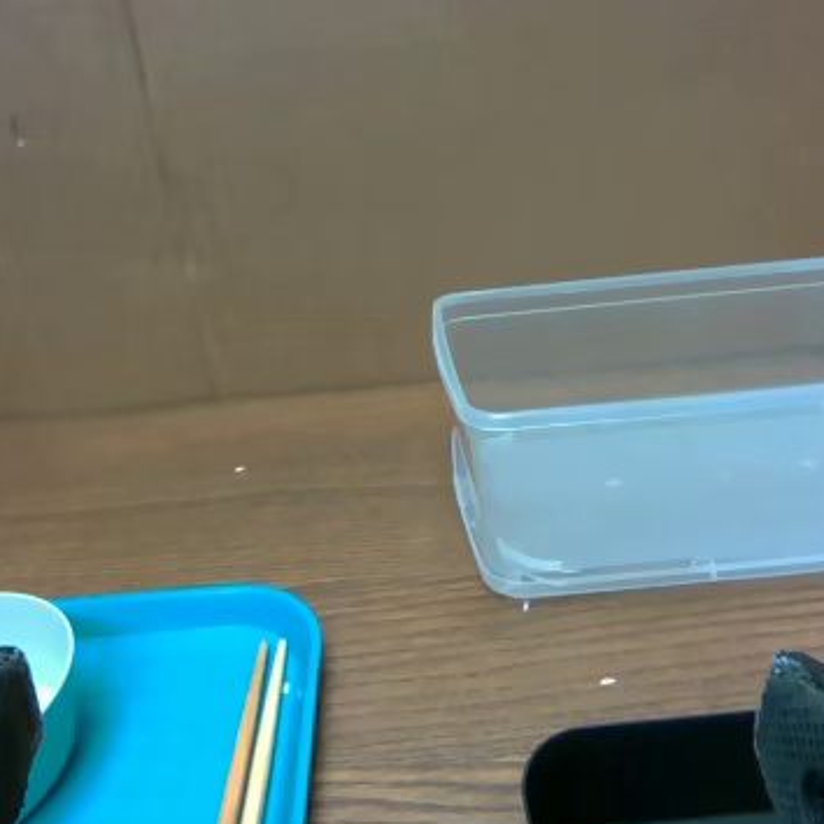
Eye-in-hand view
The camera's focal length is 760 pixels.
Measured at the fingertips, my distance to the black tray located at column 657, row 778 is 0.21 meters.
